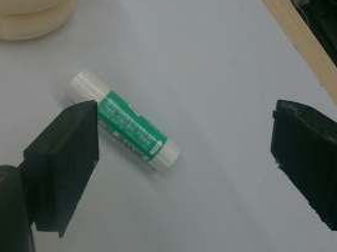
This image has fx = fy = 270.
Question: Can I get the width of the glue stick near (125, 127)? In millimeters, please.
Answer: 23 mm

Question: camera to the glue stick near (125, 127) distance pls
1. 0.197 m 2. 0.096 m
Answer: 1.

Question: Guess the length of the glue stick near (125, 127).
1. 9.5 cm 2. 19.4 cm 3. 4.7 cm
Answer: 1.

